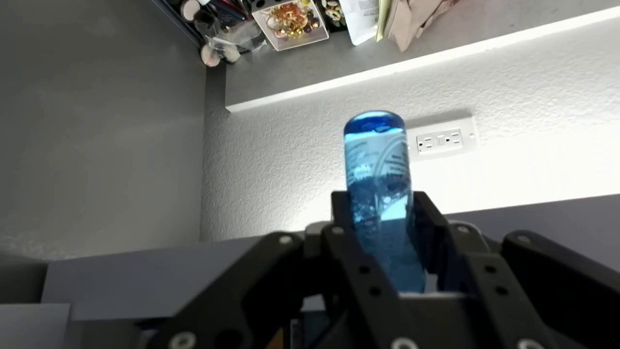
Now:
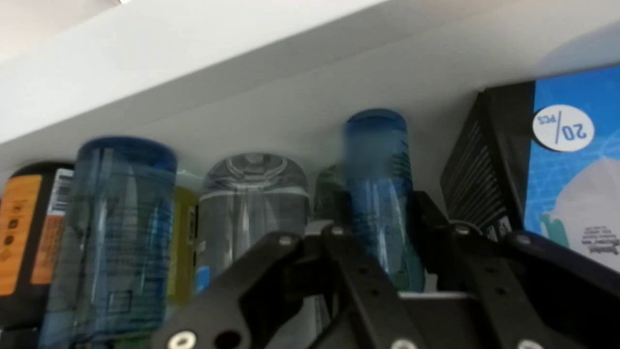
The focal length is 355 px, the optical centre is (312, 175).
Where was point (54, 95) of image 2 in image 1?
hidden
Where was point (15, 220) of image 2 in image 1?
out of view
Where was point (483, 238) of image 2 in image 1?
on the gripper
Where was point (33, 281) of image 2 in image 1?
out of view
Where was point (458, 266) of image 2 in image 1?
on the gripper
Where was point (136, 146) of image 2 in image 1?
hidden
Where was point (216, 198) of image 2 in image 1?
hidden
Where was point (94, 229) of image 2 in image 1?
out of view
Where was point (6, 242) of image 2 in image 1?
out of view
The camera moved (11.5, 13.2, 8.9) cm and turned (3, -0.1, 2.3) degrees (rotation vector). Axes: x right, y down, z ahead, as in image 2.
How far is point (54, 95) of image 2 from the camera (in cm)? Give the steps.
In image 1: hidden, so can't triangulate
Estimated depth ~ 16.3 cm
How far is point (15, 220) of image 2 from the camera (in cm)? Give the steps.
In image 1: out of view, so can't triangulate
Estimated depth ~ 16.8 cm
